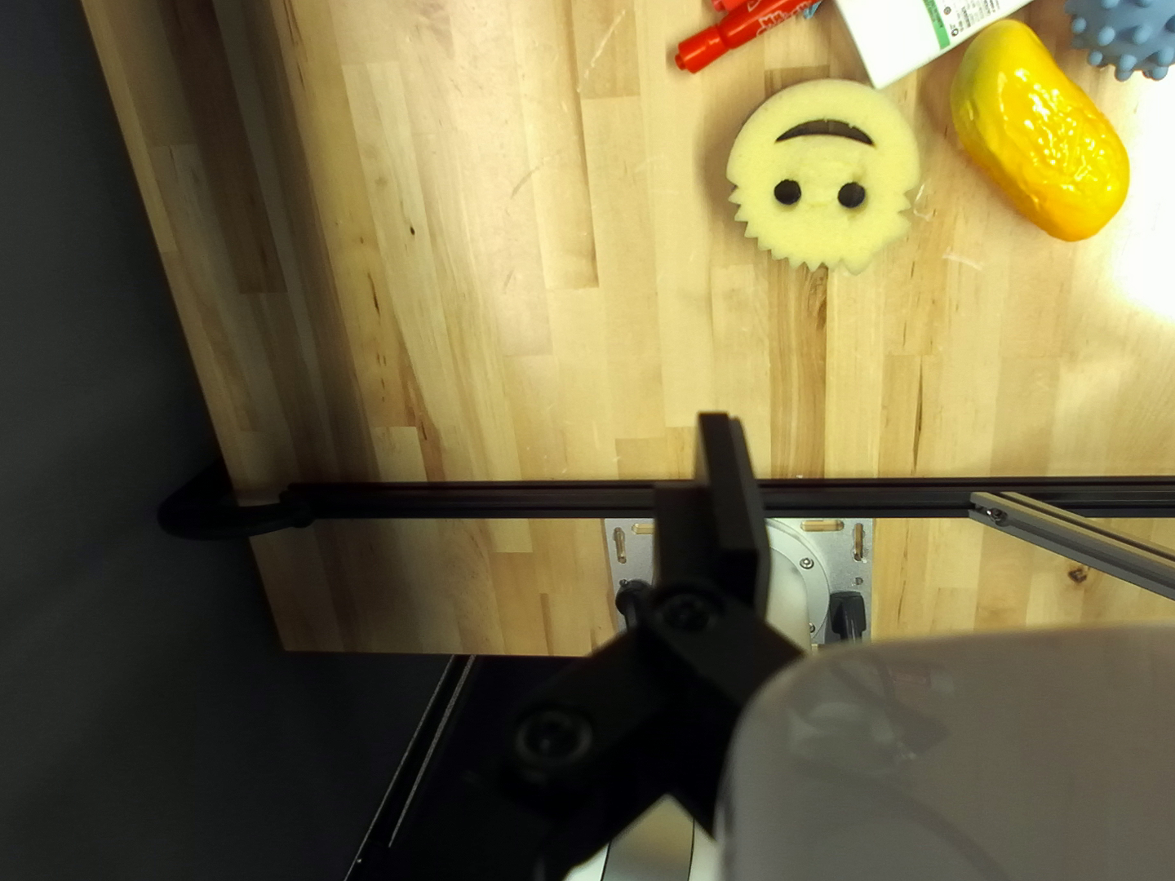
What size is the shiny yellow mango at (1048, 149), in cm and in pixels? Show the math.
Actual size ≈ 11.4 cm
Endpoints: (966, 52), (1108, 220)
Size in the image = √((1108 − 966)² + (220 − 52)²) = 220 px
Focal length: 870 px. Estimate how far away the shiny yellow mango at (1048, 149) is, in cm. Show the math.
Distance = focal length × actual size ÷ size in the image = 870 × 11.4 ÷ 220 = 45.1 cm
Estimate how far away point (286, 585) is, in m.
0.693
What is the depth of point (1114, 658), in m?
0.076
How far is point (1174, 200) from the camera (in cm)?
48.3
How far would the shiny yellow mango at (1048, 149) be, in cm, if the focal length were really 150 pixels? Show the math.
Distance = focal length × actual size ÷ size in the image = 150 × 11.4 ÷ 220 = 7.8 cm
